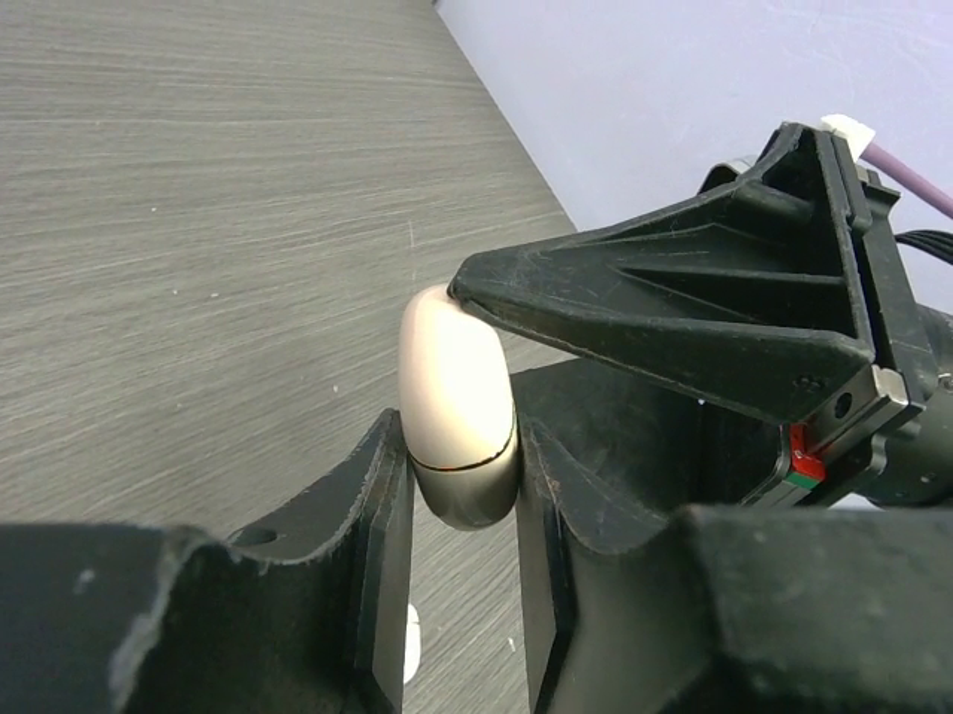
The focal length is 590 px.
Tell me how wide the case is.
2 cm
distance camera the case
11 cm
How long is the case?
5 cm
